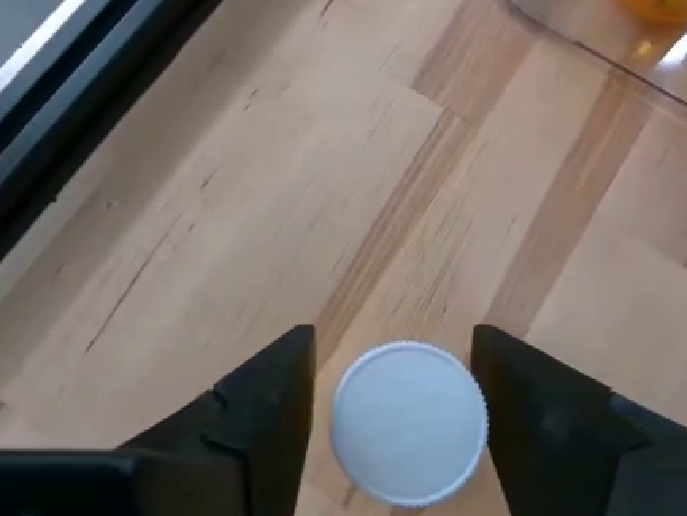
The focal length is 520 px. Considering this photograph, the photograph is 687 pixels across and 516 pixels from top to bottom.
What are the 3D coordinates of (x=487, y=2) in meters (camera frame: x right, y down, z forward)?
(0.048, -0.085, 0.169)

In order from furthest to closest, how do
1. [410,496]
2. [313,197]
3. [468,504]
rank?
1. [313,197]
2. [468,504]
3. [410,496]

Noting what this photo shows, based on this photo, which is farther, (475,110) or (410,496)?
(475,110)

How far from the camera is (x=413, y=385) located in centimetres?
8.0

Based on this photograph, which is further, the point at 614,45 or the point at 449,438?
the point at 614,45

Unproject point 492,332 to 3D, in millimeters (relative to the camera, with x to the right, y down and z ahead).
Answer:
(29, 15, 99)

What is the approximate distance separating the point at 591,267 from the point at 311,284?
0.08 metres

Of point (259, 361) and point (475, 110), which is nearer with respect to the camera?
point (259, 361)

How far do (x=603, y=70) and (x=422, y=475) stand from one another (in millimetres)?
145

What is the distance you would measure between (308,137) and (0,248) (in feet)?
0.31

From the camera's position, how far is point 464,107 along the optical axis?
16.0 centimetres

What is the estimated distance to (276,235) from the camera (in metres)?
0.15

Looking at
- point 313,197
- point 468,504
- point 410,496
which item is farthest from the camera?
point 313,197

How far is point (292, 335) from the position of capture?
3.88 inches

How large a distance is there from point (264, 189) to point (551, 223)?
0.281ft

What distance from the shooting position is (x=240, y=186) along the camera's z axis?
15.4 cm

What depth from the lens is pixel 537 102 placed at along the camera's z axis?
16.0 cm

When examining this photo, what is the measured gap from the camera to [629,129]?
15.8 cm

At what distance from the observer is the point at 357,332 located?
0.14m

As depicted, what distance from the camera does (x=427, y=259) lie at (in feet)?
0.49

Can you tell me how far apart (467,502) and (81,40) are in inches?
6.69

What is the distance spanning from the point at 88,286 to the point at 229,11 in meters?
0.10

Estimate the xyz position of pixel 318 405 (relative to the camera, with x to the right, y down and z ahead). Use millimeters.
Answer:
(-7, 40, 138)
